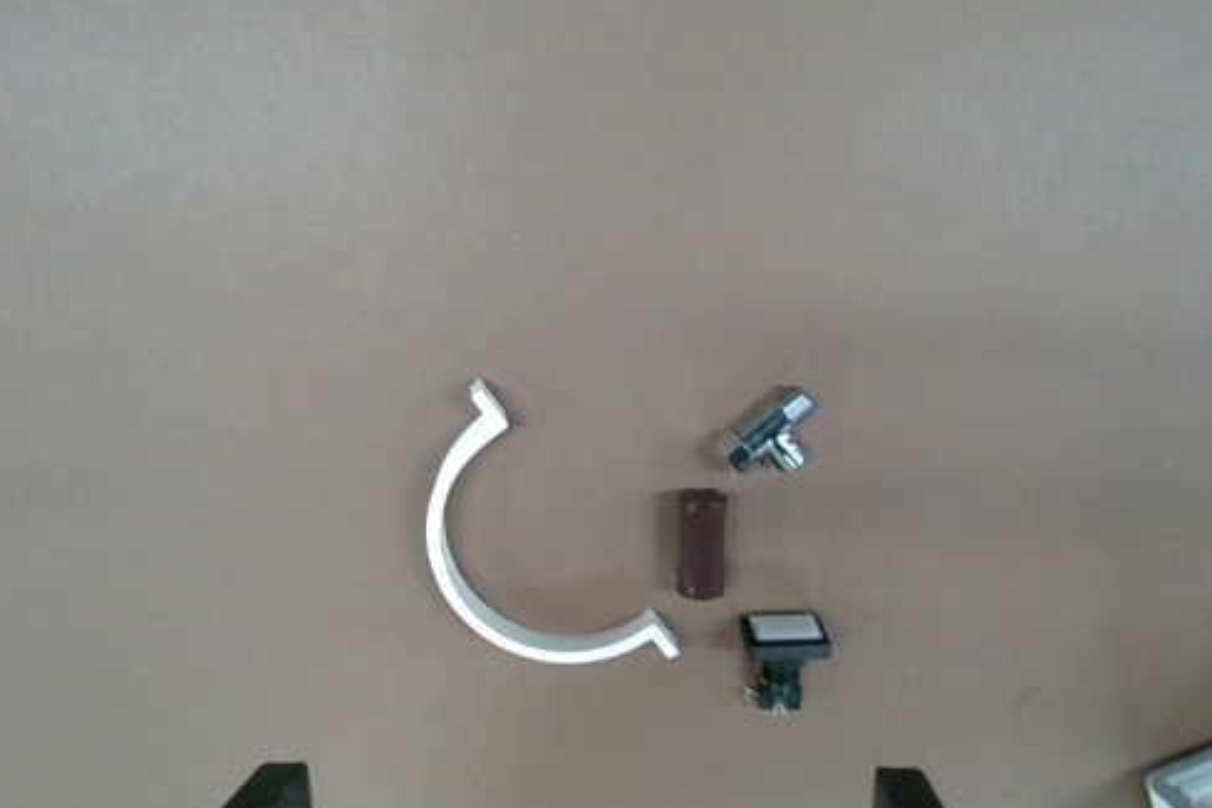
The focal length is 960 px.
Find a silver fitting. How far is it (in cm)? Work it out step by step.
Location: (762, 437)
Edges: (740, 470), (814, 408)
Size in pixels = √((814 − 740)² + (470 − 408)²) = 97 px
Actual size ≈ 5.7 cm
Distance from the camera = focal length × actual size ÷ size in pixels = 960 × 5.7 ÷ 97 = 56.4 cm
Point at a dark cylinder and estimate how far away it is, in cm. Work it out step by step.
Location: (702, 509)
Edges: (702, 489), (702, 598)
Size in pixels = 598 − 489 = 109 px
Actual size ≈ 6.5 cm
Distance from the camera = focal length × actual size ÷ size in pixels = 960 × 6.5 ÷ 109 = 57.2 cm
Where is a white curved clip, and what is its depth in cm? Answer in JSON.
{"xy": [548, 648], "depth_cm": 57.8}
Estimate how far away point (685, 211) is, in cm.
53.4
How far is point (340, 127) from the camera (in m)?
0.505
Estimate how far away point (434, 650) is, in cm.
58.8
